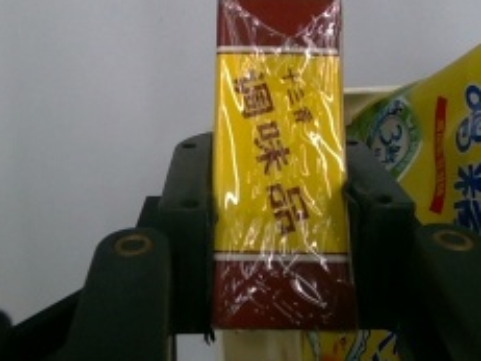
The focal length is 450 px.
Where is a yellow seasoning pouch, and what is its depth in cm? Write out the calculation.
Position in the image: (282, 278)
Edge pixels: (213, 162), (344, 162)
Size in pixels = 344 - 213 = 131 px
Real size ≈ 2.5 cm
Distance = focal length · real size / size in pixels = 450 · 2.5 / 131 = 8.6 cm
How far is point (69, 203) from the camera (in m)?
0.245
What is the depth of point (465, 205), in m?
0.113
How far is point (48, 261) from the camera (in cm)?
24.1
